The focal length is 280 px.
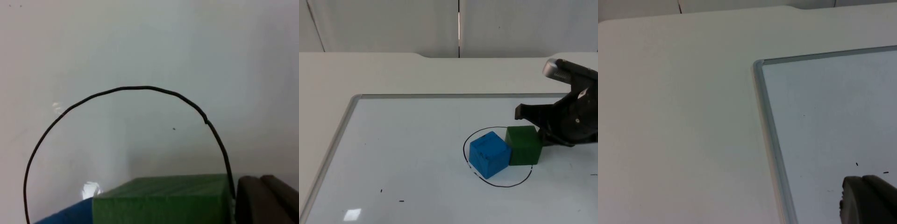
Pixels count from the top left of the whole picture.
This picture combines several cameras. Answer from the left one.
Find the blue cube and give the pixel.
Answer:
(66, 214)

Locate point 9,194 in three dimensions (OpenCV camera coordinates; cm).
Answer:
(-9.2, 4.9, 19.0)

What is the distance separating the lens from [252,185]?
107mm

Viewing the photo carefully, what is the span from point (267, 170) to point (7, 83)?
0.561ft

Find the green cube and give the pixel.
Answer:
[161, 198]

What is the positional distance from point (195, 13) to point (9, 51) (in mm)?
128

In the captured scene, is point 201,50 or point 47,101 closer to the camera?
point 201,50

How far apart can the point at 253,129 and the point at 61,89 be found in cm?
11.7

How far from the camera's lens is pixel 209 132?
5.92 inches

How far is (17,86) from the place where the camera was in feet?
0.63

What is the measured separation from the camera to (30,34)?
0.19 metres

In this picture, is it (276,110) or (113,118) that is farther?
(113,118)

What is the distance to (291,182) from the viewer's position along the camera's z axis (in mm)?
137

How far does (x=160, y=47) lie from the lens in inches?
6.38

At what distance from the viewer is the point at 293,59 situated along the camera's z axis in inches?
5.48

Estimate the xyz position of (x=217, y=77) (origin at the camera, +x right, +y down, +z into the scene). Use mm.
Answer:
(36, -22, 151)

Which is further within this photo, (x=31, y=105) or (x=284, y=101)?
(x=31, y=105)

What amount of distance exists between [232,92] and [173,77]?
0.106 ft

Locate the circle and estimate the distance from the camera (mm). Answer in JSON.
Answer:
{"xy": [140, 87], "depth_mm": 164}

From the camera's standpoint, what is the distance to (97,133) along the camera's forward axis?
0.17 meters
